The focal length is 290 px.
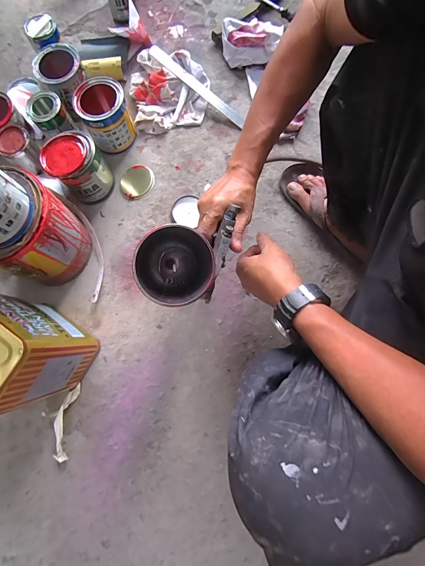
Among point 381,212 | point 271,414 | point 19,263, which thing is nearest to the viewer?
point 271,414

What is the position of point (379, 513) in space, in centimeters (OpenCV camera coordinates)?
(11.4, 16.0, 25.2)

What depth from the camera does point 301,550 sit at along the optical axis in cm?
24.0

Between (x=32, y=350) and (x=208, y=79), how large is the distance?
2.226ft

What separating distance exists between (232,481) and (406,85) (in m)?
0.388

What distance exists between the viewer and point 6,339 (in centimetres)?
32.2

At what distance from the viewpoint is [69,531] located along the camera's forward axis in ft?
1.763

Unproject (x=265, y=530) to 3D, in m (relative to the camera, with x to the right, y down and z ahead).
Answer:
(0.035, 0.181, 0.255)

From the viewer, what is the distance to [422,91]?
0.242 metres

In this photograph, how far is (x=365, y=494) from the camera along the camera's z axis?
25.1cm

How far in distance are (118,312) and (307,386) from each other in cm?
39.4

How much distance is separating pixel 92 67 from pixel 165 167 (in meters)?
0.311

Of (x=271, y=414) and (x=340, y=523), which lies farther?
(x=271, y=414)

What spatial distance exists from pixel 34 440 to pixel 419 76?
745mm

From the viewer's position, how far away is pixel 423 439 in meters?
0.246

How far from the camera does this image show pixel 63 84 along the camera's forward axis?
0.503 meters

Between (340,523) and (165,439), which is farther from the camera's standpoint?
(165,439)

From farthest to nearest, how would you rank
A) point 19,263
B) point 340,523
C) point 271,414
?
1. point 19,263
2. point 271,414
3. point 340,523

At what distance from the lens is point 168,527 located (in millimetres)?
568

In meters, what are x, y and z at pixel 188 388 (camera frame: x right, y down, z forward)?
(-0.056, 0.192, 0.586)

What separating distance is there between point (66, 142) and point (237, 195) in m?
0.360

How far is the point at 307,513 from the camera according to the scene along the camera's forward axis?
9.41 inches

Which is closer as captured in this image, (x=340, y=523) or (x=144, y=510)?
(x=340, y=523)
